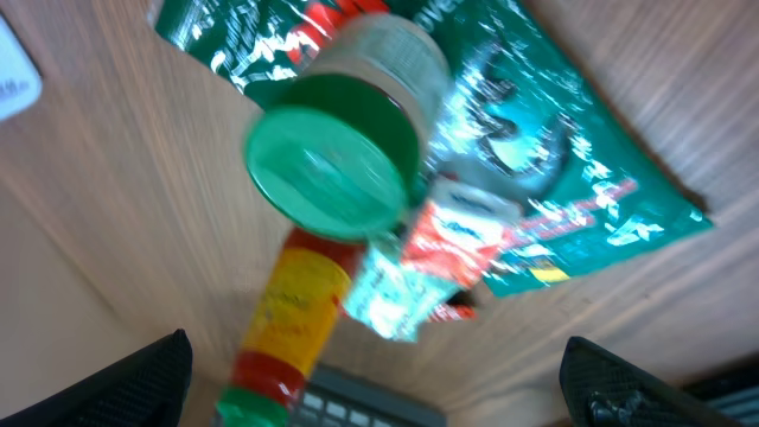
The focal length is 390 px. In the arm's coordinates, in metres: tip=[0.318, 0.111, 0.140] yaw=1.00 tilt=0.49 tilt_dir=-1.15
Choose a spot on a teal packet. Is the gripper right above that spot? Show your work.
Teal packet: at (530, 141)
Going straight down, the gripper lands at: (455, 95)
Error right in the image ≈ 0.040 m
Error up in the image ≈ -0.025 m
Image right, in the arm's axes = (cos(yaw), sin(yaw)) = (cos(1.00), sin(1.00)) = (0.540, 0.841)
Image up, in the arm's axes = (-sin(yaw), cos(yaw)) = (-0.841, 0.540)
Move = error right × image right + error up × image up = 0.040 × (0.540, 0.841) + (-0.025) × (-0.841, 0.540) = (0.043, 0.020) m
Target = tip + move = (0.318, 0.111) + (0.043, 0.020) = (0.361, 0.131) m
Length of the move = √(0.043² + 0.020²) = 0.047 m
Lined up (within 0.02 m)? 0.047 ≥ 0.02, so no
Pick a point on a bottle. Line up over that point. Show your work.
Bottle: at (297, 314)
Going straight down, the gripper lands at: (455, 95)
Error right in the image ≈ -0.068 m
Error up in the image ≈ -0.127 m
Image right, in the arm's axes = (cos(yaw), sin(yaw)) = (cos(1.00), sin(1.00)) = (0.540, 0.841)
Image up, in the arm's axes = (-sin(yaw), cos(yaw)) = (-0.841, 0.540)
Move = error right × image right + error up × image up = -0.068 × (0.540, 0.841) + (-0.127) × (-0.841, 0.540) = (0.070, -0.126) m
Target = tip + move = (0.318, 0.111) + (0.070, -0.126) = (0.388, -0.015) m
Length of the move = √(0.070² + (-0.126)²) = 0.144 m
Lined up already (within 0.02 m)? 0.144 ≥ 0.02, so no
